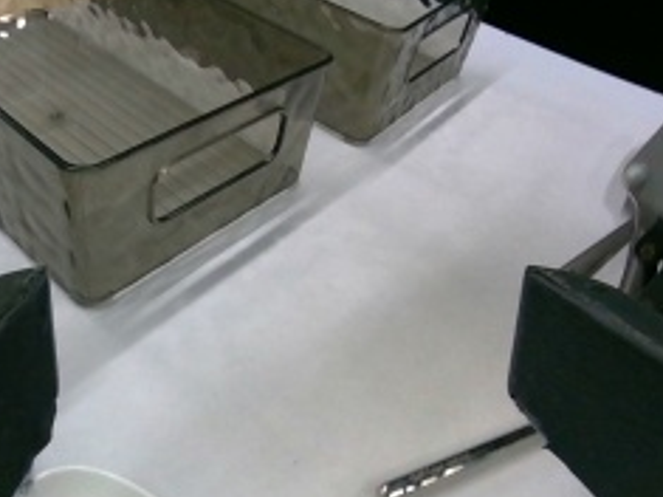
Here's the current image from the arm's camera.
Operator: how far away is the spot at pixel (213, 103) from the camera in this shot
Round it.
Robot: 37 centimeters, roughly.
Operator: Depth reading at the spot at pixel (520, 156)? Round it.
Robot: Roughly 42 centimeters from the viewpoint.
Operator: What's the spatial distance between the spot at pixel (503, 52) and the spot at pixel (213, 103)? Round it.
Robot: Around 28 centimeters, point to point.
Operator: Is the spot at pixel (489, 227) further away from the camera than the spot at pixel (503, 52)? Yes or no?
Robot: No.
Operator: Can you tell how far the spot at pixel (345, 204) is from the camera? Round it.
Robot: Roughly 34 centimeters.
